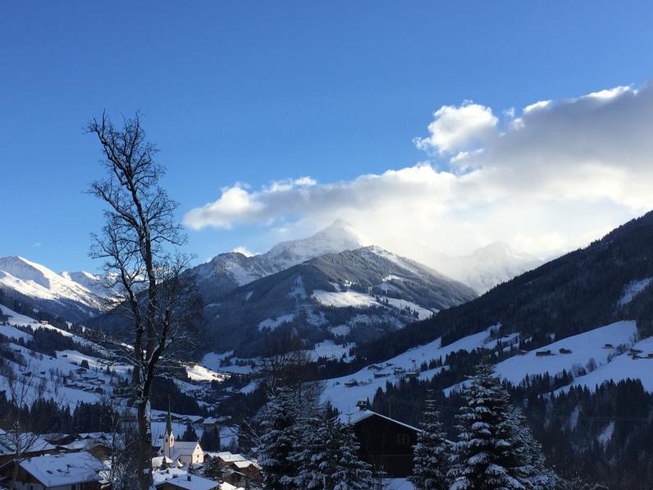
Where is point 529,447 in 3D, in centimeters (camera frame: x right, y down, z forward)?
(1010, 1019, 3205)

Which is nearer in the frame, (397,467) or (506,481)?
(506,481)

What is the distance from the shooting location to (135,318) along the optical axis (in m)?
19.9

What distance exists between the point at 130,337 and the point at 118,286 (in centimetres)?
209

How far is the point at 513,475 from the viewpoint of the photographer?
28076 millimetres

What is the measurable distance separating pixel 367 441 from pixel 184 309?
39.2m

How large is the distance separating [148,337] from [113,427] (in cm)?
3019

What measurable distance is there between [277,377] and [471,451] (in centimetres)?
1554

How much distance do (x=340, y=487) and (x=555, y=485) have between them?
1658 cm

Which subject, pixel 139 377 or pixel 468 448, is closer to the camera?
pixel 139 377

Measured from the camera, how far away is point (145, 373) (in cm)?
1978

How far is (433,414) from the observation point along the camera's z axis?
120ft

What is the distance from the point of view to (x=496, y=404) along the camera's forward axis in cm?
2863

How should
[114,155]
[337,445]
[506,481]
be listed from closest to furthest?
[114,155] → [506,481] → [337,445]

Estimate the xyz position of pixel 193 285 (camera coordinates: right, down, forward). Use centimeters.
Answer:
(-449, 137, 2066)

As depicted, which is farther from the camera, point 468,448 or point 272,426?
point 272,426

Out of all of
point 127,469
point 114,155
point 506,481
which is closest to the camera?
point 114,155

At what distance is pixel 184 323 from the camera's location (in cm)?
2057

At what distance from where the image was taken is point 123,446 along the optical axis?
181 feet

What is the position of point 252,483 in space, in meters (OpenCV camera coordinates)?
(-8.97, 28.55, 74.13)

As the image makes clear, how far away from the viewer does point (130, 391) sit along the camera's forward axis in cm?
2039

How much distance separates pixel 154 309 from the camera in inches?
782

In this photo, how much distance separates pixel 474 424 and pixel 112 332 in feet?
54.1
